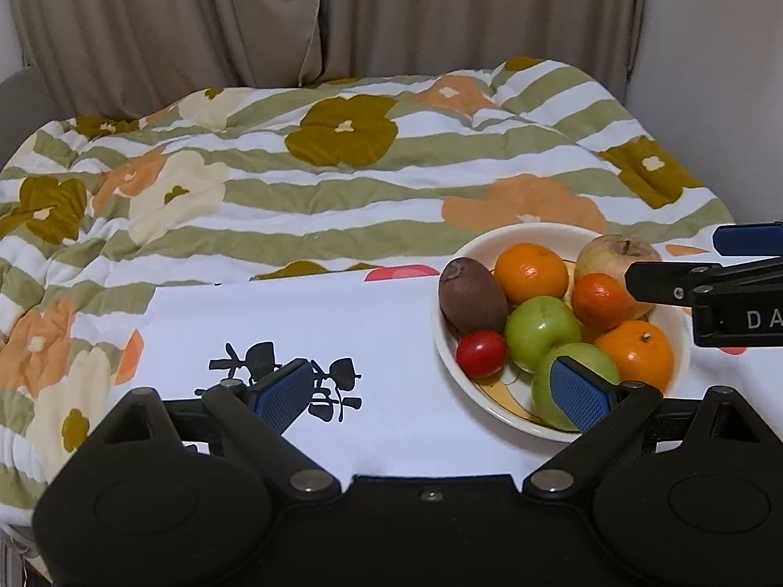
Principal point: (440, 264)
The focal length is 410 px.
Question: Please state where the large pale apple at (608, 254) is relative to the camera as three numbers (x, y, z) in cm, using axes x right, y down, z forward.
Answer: (13.1, -1.2, 28.1)

